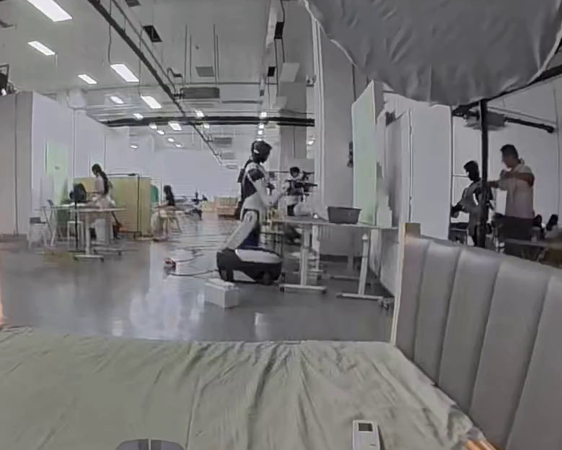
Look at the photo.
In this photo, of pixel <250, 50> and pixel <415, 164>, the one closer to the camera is pixel <415, 164>.
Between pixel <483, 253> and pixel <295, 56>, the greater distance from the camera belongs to pixel <295, 56>.
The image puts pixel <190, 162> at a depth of 7.24 m.
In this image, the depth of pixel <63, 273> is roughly 4.37 m.
